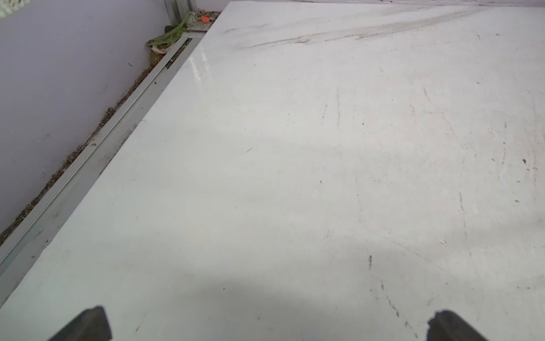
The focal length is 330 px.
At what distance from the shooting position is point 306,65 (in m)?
0.33

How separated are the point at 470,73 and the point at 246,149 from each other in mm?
209

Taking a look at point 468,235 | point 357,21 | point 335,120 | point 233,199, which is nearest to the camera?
point 468,235

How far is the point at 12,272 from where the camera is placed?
23.1 centimetres

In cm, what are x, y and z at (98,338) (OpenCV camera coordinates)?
(-4.6, 4.1, 9.1)

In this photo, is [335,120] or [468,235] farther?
[335,120]

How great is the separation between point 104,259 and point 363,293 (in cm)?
16.0

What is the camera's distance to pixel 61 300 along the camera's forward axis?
20.1 centimetres

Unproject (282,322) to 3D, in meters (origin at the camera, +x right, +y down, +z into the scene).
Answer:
(0.005, 0.074, 0.181)

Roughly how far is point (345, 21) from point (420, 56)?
10.2cm

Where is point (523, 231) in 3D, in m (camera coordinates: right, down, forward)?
(0.146, 0.032, 0.195)

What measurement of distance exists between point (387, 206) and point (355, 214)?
0.02 meters

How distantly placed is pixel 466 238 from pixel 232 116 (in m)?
0.19

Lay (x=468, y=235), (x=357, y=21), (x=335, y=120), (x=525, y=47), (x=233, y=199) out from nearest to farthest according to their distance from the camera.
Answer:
(x=468, y=235) < (x=233, y=199) < (x=335, y=120) < (x=525, y=47) < (x=357, y=21)

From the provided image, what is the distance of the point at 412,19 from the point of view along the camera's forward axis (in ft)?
1.17

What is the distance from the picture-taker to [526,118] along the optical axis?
248 mm

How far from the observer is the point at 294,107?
0.945 ft

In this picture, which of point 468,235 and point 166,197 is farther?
point 166,197

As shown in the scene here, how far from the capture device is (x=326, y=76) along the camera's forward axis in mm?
310

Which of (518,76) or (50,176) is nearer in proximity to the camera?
(518,76)

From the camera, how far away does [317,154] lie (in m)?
0.25

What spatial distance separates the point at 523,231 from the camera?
19.5 cm

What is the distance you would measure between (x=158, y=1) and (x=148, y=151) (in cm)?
25.6
